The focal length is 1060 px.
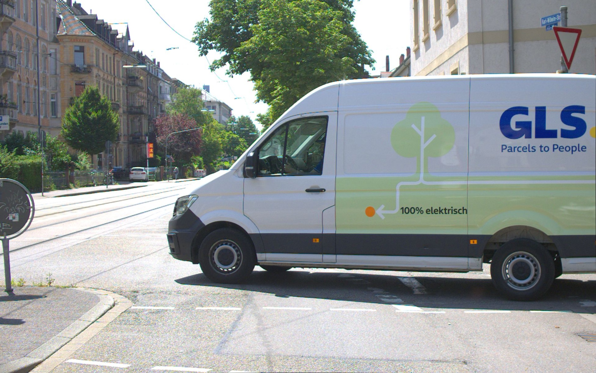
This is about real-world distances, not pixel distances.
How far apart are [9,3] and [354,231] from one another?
227 ft

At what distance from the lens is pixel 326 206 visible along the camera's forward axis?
1273 cm

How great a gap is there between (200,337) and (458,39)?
17999 millimetres

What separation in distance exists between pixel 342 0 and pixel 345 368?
56507mm

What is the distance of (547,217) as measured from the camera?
11763 mm

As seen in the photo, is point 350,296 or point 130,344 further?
point 350,296

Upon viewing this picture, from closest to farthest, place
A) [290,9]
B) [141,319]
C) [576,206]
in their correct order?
[141,319] < [576,206] < [290,9]

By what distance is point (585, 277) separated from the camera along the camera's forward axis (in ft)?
38.3

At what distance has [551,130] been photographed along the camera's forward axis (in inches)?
466

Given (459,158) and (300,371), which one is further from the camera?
(459,158)

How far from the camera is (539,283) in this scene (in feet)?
38.8

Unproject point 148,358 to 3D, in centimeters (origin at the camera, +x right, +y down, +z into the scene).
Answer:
(-119, 141, 857)

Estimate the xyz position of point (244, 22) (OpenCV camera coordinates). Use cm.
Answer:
(-293, -905, 6055)

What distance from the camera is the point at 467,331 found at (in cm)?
997

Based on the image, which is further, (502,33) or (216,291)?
(502,33)

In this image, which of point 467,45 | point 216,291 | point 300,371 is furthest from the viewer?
point 467,45

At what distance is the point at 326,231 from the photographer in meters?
12.7

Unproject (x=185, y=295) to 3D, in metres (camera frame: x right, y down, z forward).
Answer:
(-1.27, 1.29, 12.24)

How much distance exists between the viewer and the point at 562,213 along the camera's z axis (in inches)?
460

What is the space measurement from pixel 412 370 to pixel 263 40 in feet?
152

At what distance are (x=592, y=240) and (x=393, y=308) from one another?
7.52ft

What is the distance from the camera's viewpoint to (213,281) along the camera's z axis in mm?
13556

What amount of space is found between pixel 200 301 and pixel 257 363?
346cm
